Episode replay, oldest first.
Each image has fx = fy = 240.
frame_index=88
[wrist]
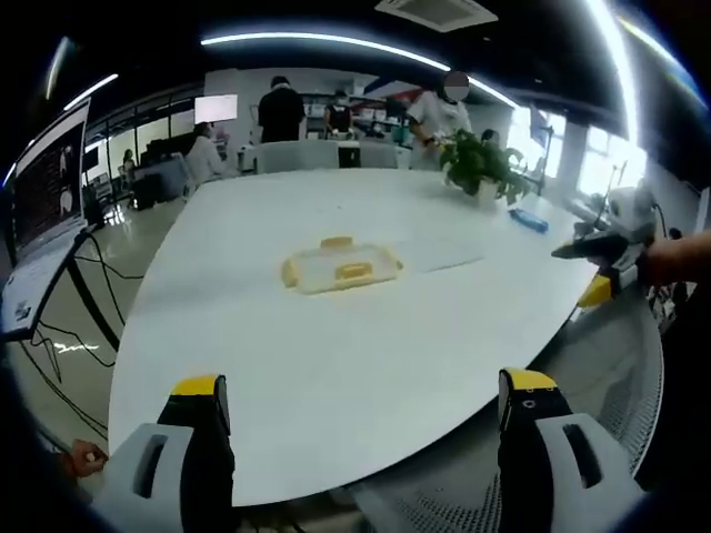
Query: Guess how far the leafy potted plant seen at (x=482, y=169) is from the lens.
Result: Along the camera's viewing axis, the leafy potted plant seen at (x=482, y=169) is 724 mm out.
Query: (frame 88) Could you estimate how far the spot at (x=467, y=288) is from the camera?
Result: The camera is separated from the spot at (x=467, y=288) by 393 mm.
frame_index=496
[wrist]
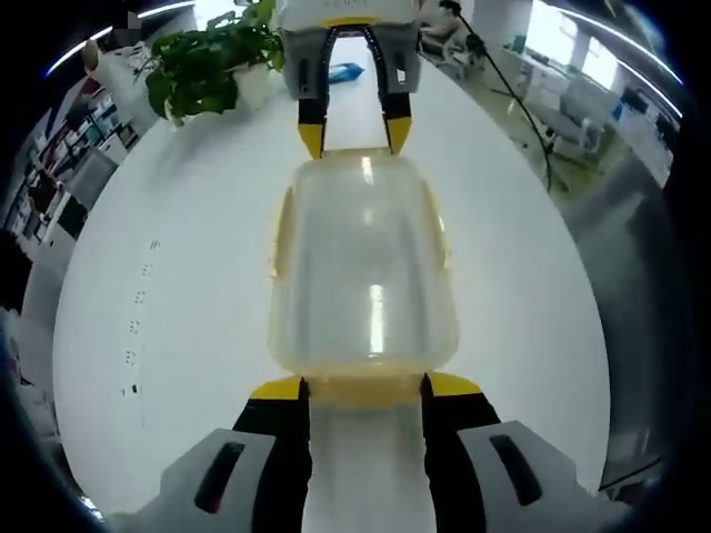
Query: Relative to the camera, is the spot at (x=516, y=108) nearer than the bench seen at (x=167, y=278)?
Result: Nope
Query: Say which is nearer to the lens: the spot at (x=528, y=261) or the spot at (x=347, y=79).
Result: Comparing the spot at (x=528, y=261) and the spot at (x=347, y=79), the smaller distance from the camera belongs to the spot at (x=528, y=261).
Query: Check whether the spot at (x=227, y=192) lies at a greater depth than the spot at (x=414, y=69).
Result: Yep
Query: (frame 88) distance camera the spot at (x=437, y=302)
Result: The distance from the camera to the spot at (x=437, y=302) is 356 mm.
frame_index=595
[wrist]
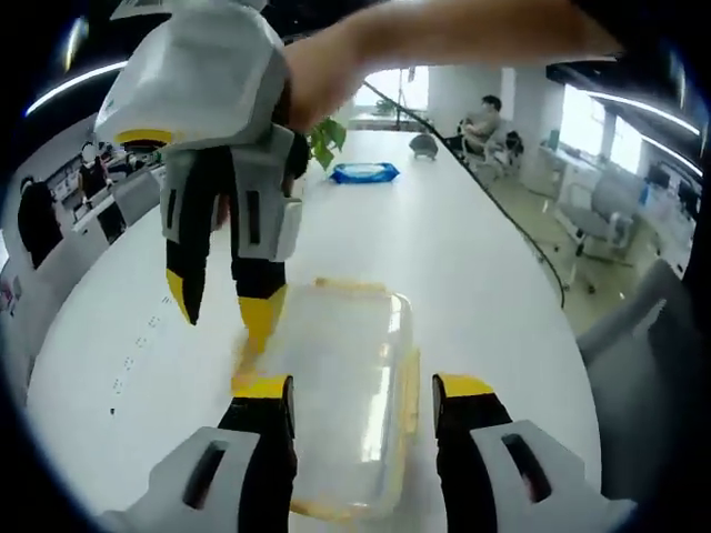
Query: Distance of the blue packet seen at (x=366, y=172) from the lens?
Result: The picture puts the blue packet seen at (x=366, y=172) at a depth of 599 mm.
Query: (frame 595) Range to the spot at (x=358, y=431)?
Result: The picture puts the spot at (x=358, y=431) at a depth of 167 mm.
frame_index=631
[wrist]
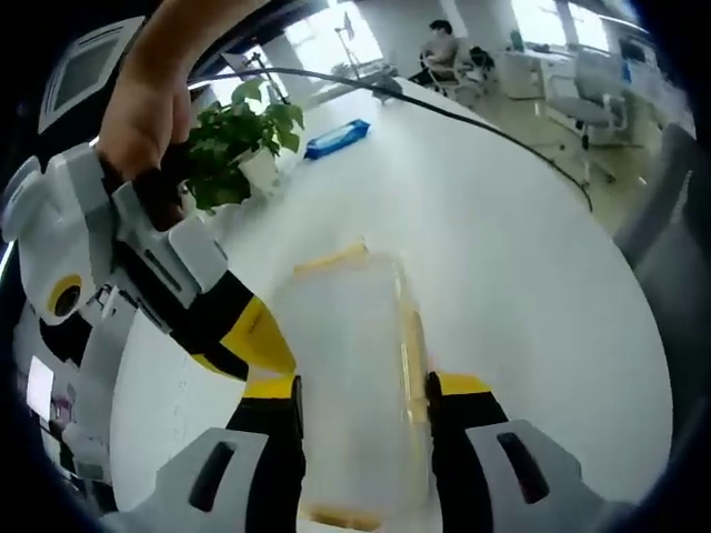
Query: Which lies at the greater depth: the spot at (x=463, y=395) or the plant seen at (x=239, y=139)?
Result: Checking the spot at (x=463, y=395) against the plant seen at (x=239, y=139), the farther from the camera turns out to be the plant seen at (x=239, y=139).
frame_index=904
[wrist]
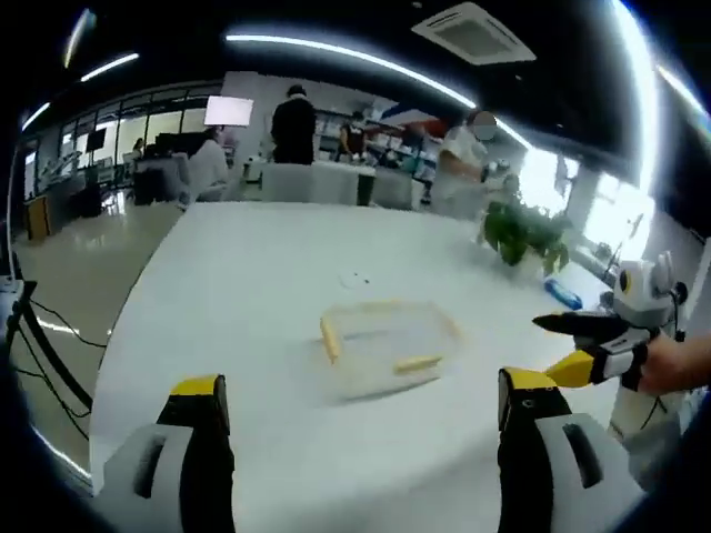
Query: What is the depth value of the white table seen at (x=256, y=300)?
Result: Along the camera's viewing axis, the white table seen at (x=256, y=300) is 380 mm out.
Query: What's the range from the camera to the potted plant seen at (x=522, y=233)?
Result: Looking through the camera, the potted plant seen at (x=522, y=233) is about 611 mm away.
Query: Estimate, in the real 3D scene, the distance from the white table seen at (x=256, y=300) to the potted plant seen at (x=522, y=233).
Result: The distance of the white table seen at (x=256, y=300) from the potted plant seen at (x=522, y=233) is about 744 mm.
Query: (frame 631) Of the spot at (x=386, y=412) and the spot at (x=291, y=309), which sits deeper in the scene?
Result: Between the spot at (x=386, y=412) and the spot at (x=291, y=309), the greater distance from the camera belongs to the spot at (x=291, y=309).
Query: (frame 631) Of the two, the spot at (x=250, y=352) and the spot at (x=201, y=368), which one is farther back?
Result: Of the spot at (x=250, y=352) and the spot at (x=201, y=368), the camera is farther from the spot at (x=201, y=368).
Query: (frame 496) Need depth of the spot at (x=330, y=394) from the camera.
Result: The camera is separated from the spot at (x=330, y=394) by 110 mm.
